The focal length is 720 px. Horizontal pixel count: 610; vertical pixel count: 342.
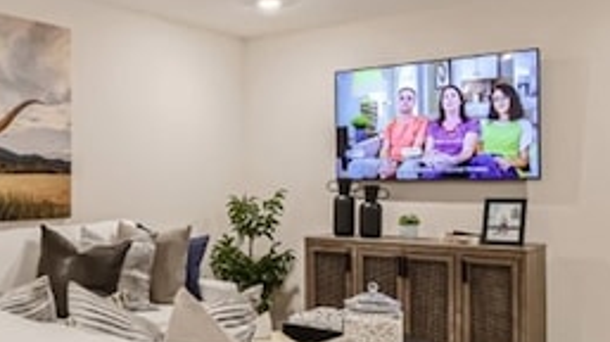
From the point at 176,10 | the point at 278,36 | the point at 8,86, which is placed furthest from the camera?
the point at 278,36

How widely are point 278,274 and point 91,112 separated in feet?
5.90

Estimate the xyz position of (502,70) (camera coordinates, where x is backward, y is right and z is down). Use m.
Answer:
(-4.81, 1.21, -0.63)

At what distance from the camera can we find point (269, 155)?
5831mm

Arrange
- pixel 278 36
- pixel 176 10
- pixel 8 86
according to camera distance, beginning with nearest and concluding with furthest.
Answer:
pixel 8 86
pixel 176 10
pixel 278 36

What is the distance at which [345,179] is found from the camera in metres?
5.31

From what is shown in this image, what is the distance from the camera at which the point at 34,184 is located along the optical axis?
414 centimetres

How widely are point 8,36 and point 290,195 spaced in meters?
2.51

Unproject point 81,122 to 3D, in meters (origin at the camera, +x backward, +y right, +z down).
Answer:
(-4.49, -1.44, -0.31)

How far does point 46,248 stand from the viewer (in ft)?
12.2

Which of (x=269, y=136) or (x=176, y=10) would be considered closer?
(x=176, y=10)

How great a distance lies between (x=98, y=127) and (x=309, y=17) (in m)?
1.73

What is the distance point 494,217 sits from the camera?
479 centimetres

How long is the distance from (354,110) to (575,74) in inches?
57.0

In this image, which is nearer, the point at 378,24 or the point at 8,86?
the point at 8,86

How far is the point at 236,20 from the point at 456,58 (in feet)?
5.15

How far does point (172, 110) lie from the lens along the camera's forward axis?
522cm

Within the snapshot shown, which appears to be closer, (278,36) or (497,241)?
(497,241)

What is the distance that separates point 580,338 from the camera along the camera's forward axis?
4627 mm

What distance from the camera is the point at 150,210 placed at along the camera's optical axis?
5.01 meters

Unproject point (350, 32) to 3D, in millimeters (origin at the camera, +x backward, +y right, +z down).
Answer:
(-5478, 307, -1024)

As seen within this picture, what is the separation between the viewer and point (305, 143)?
5.66 metres

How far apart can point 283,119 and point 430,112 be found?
1.24m
